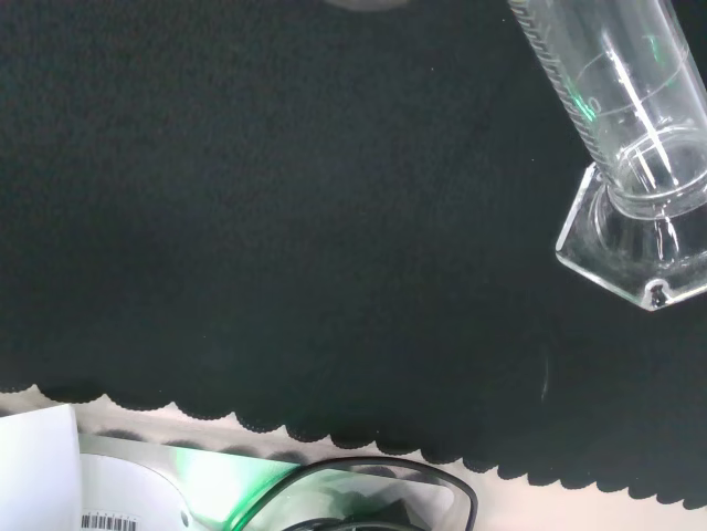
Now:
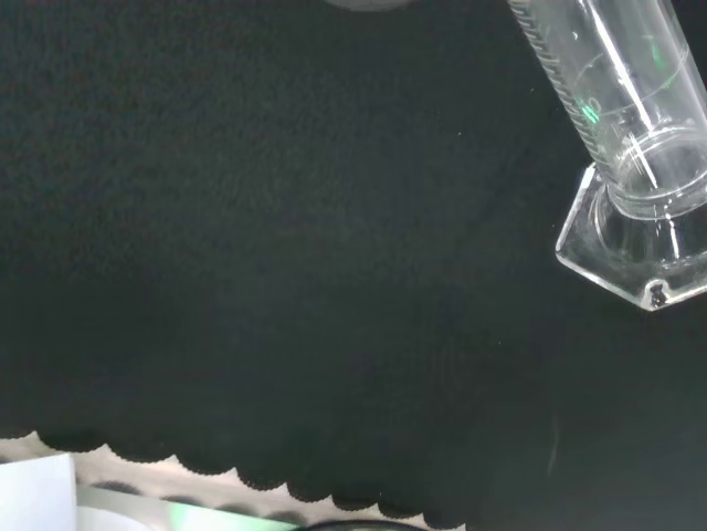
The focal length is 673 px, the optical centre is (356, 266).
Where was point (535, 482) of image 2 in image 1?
[528, 415]
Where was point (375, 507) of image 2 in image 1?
[373, 444]
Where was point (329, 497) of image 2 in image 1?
[328, 436]
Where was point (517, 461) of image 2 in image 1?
[509, 395]
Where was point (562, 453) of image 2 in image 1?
[554, 385]
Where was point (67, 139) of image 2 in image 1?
[38, 92]
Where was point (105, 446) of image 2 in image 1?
[104, 396]
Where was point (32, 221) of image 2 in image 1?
[11, 177]
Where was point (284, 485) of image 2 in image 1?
[283, 426]
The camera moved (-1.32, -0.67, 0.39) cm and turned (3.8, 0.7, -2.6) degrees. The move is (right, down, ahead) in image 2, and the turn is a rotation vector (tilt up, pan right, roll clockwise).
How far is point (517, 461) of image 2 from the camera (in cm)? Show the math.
Match in image 1: (509, 395)
Lens distortion: small
With the camera's turn undone = (509, 395) rotated by (-3.8, -0.7, 2.6) degrees = (496, 448)
Parallax in x = 496 - 517 = -21 px
Pixels from centre = 496 - 356 = 140 px
Depth = (focal length · move right - pixels from centre · move ahead) / parallax = (673 · (-1.32) - 140 · 0.39) / (-21) = (-888.36 - 54.6) / (-21) = -942.96 / (-21) = 44.9 cm
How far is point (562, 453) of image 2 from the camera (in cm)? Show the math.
Match in image 1: (554, 385)
Lens distortion: small
With the camera's turn undone = (554, 385) rotated by (-3.8, -0.7, 2.6) degrees = (541, 440)
Parallax in x = 541 - 562 = -21 px
Pixels from centre = 541 - 356 = 185 px
Depth = (focal length · move right - pixels from centre · move ahead) / parallax = (673 · (-1.32) - 185 · 0.39) / (-21) = (-888.36 - 72.15) / (-21) = -960.51 / (-21) = 45.7 cm
